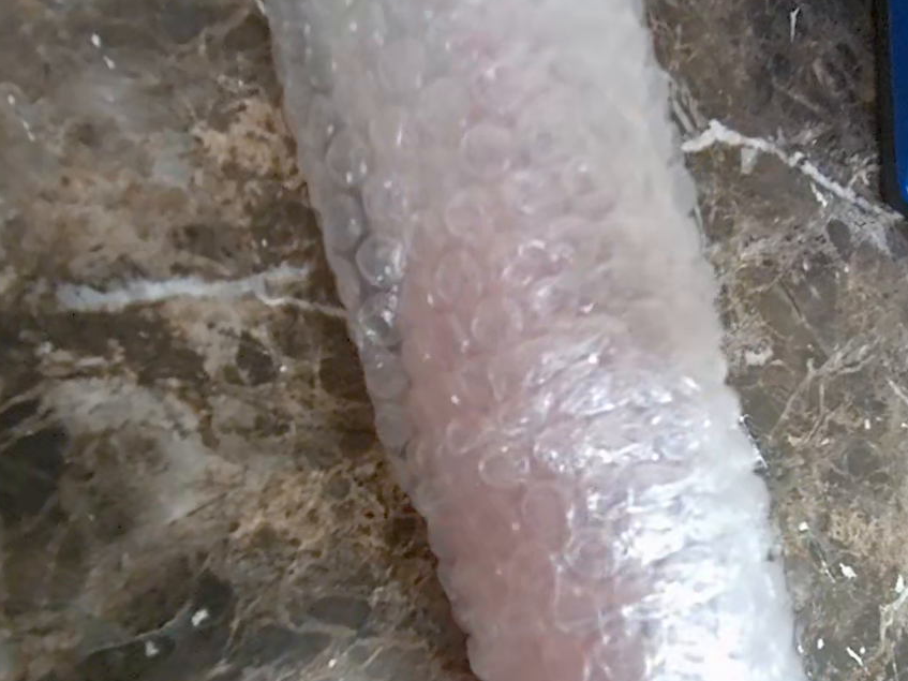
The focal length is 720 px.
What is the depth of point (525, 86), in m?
0.132
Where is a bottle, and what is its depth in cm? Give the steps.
Pixel: (510, 395)
Edge pixels: (386, 447), (722, 352)
Span in the image = sqrt((722 - 386)^2 + (447 - 352)^2) = 349 px
Actual span ≈ 6.7 cm
Depth = focal length * actual span / span in the image = 720 * 6.7 / 349 = 13.8 cm
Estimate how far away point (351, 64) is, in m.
0.131
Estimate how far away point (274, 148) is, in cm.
15.4
